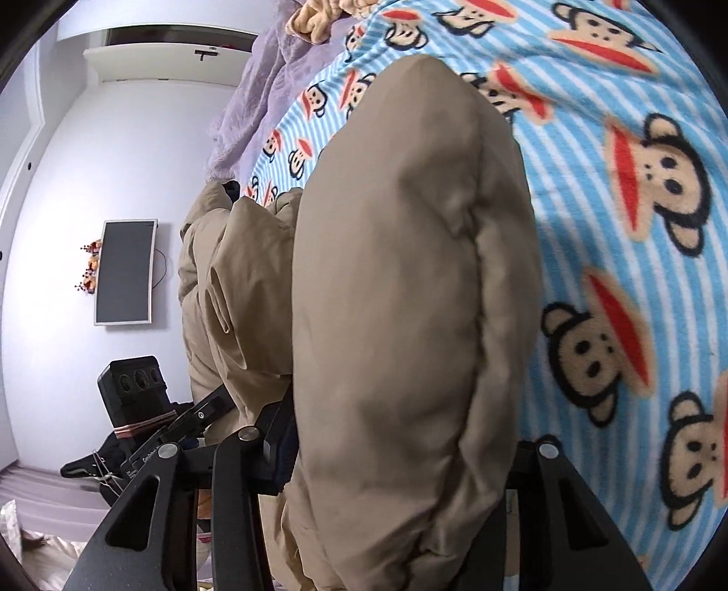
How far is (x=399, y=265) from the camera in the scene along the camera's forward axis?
6.0 centimetres

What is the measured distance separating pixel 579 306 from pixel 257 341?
16.9 centimetres

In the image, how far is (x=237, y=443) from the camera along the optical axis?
7.5 centimetres

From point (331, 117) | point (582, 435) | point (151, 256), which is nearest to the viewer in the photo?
point (582, 435)

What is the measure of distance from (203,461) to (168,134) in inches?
103.37

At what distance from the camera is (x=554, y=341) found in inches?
5.45

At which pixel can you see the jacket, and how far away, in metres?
[410, 273], 0.059 metres

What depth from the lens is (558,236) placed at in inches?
5.03

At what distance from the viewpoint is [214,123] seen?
1052mm

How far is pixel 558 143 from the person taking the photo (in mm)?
114

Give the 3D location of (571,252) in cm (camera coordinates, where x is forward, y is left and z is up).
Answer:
(12.3, -12.2, 3.3)

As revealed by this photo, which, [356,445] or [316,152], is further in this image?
[316,152]

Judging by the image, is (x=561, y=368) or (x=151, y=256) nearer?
(x=561, y=368)

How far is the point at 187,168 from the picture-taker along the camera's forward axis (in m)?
1.71

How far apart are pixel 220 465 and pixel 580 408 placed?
18.3 centimetres

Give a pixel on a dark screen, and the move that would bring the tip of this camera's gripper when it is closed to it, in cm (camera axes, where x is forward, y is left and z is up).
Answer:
(124, 273), offset (122.8, 151.4, 28.0)

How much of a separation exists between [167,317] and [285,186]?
5.306 feet

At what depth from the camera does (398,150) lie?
0.191 feet

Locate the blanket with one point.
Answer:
(636, 227)

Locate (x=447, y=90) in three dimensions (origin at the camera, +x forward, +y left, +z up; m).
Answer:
(0.055, -0.024, 0.058)
